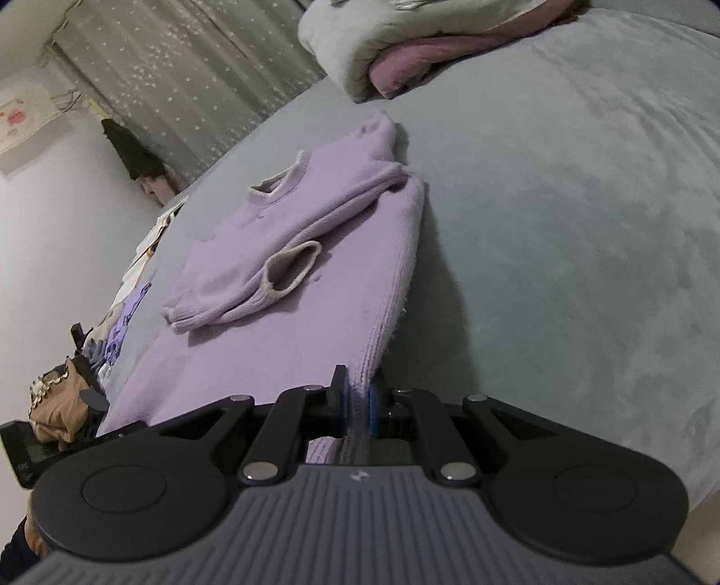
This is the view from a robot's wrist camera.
- nearest pick (the surface at (217, 216), the surface at (275, 47)): the surface at (217, 216)
- nearest pick (the surface at (600, 268), the surface at (146, 223)): the surface at (600, 268)
- nearest pick (the surface at (326, 230), the surface at (588, 313)): the surface at (588, 313)
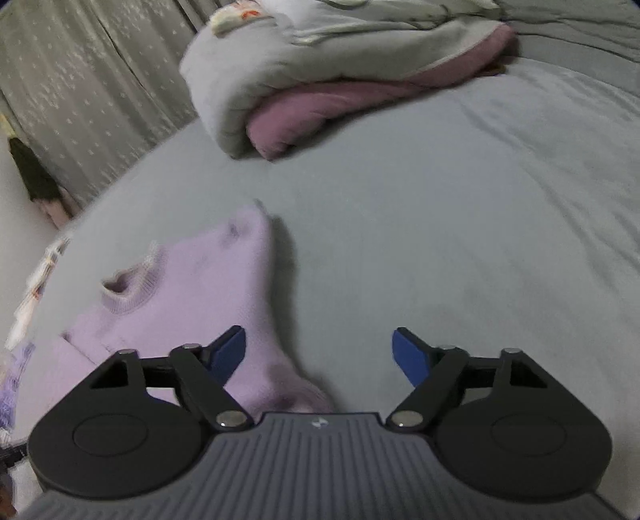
- nearest pick (the surface at (119, 117), the surface at (224, 194)): the surface at (224, 194)
- nearest pick (the surface at (235, 30), the surface at (370, 221)): the surface at (370, 221)
- nearest pick (the surface at (331, 375), the surface at (363, 121)): the surface at (331, 375)
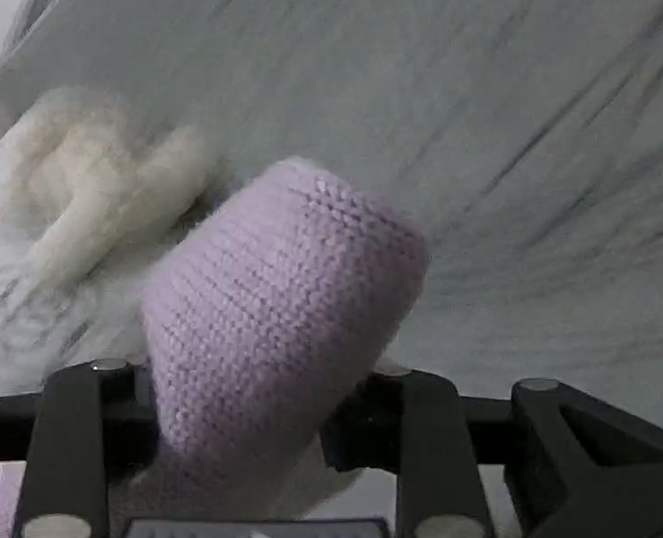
- nearest pick (the surface at (224, 118), the surface at (470, 291)): the surface at (470, 291)
- nearest pick (the surface at (473, 502), the surface at (4, 59)): the surface at (473, 502)
- nearest pick (the surface at (378, 174), the surface at (476, 16)): the surface at (476, 16)
